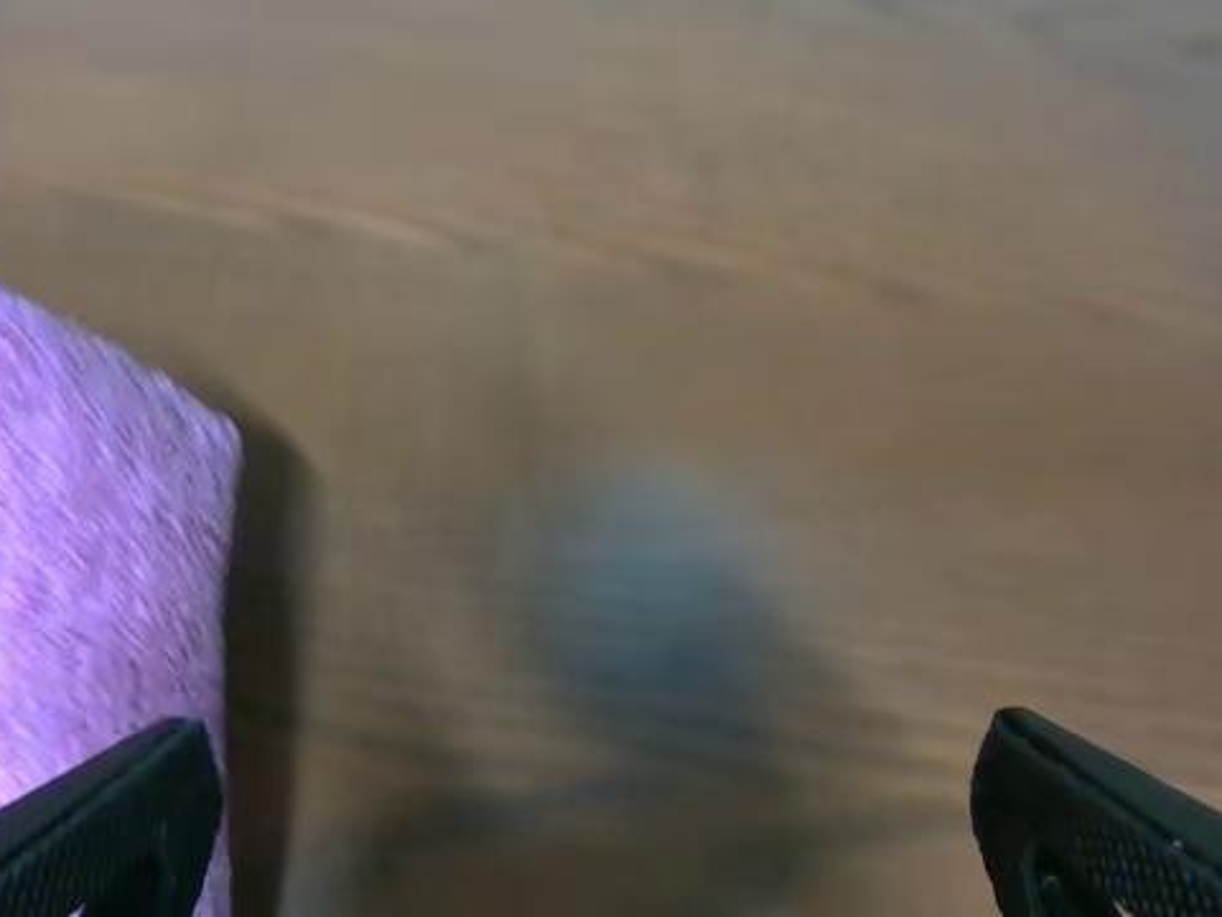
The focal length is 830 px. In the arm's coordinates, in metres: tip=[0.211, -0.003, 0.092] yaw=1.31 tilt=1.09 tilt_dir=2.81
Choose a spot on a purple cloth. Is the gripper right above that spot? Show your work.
Purple cloth: pixel (1, 469)
Where the gripper would land: (509, 896)
Error right in the image ≈ -0.094 m
Error up in the image ≈ 0.050 m
Image right, in the arm's axes = (cos(yaw), sin(yaw)) = (cos(1.31), sin(1.31)) = (0.258, 0.966)
Image up, in the arm's axes = (-sin(yaw), cos(yaw)) = (-0.966, 0.258)
Move = error right × image right + error up × image up = -0.094 × (0.258, 0.966) + 0.050 × (-0.966, 0.258) = (-0.073, -0.078) m
New position = tip + move = (0.211, -0.003) + (-0.073, -0.078) = (0.138, -0.081) m
Length of the move = √((-0.073)² + (-0.078)²) = 0.107 m
Lined up (within 0.02 m)? 0.107 ≥ 0.02, so no
